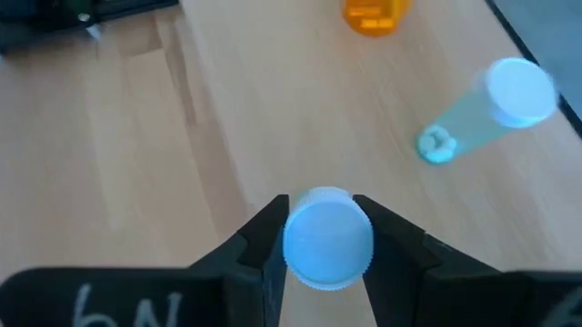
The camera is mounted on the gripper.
Prompt: Compute the depth of the orange bottle at (375, 14) in camera coordinates. Use cm.
Response: The camera is 18.2 cm from the orange bottle at (375, 14).

Prompt: Compute the depth of the like-coloured bottle at (482, 109) in camera coordinates. Use cm.
Response: The camera is 11.6 cm from the like-coloured bottle at (482, 109).

Prompt: Compute the depth of the pale blue-green bottle at (327, 240) in camera coordinates. Use cm.
Response: The camera is 8.0 cm from the pale blue-green bottle at (327, 240).

